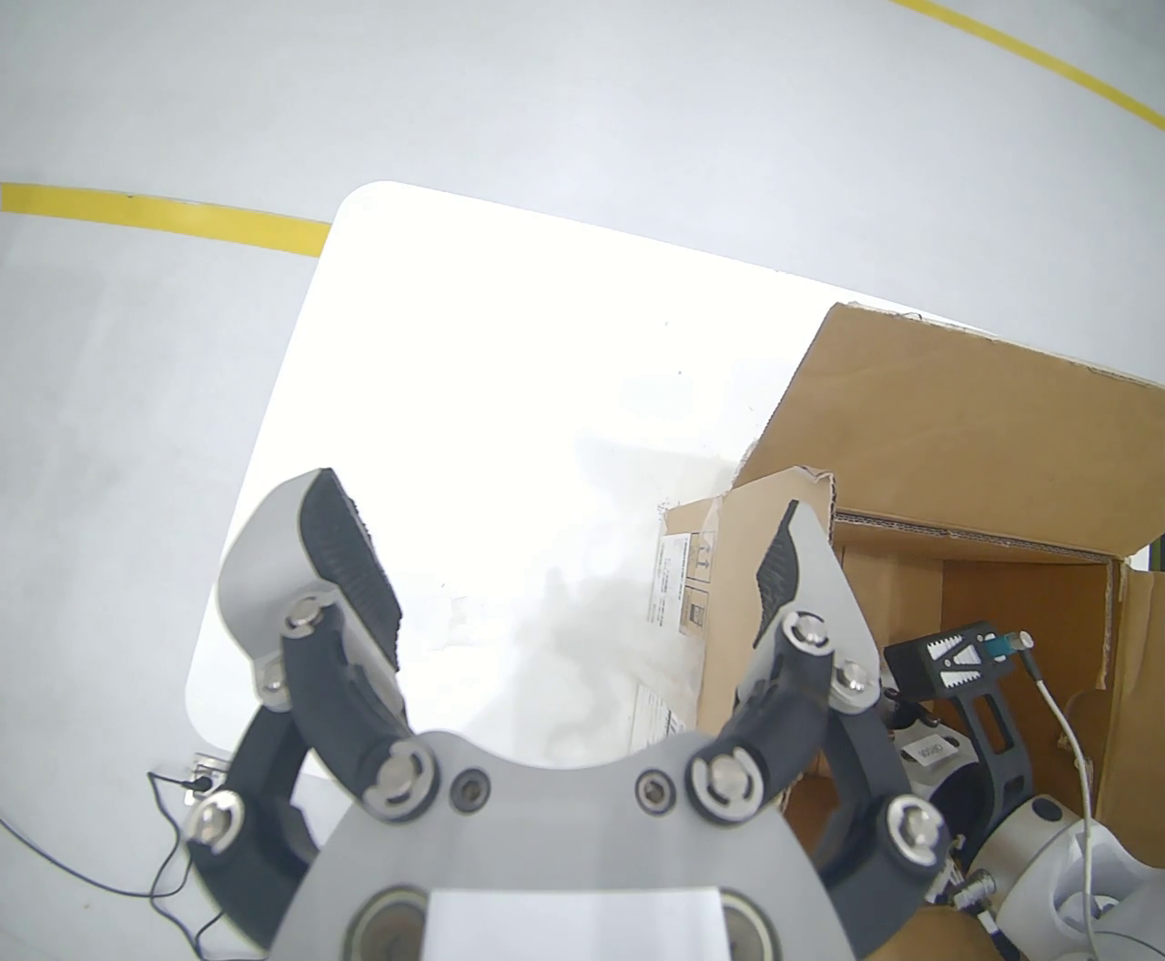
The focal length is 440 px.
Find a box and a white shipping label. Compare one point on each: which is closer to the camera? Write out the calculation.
Box: pixel (972, 475), depth ≈ 23.2 cm
White shipping label: pixel (665, 609), depth ≈ 37.8 cm
Comparison: 23.2 < 37.8
Answer: box
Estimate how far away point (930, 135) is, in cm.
121.7
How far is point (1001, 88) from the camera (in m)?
1.260
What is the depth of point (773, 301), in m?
0.453
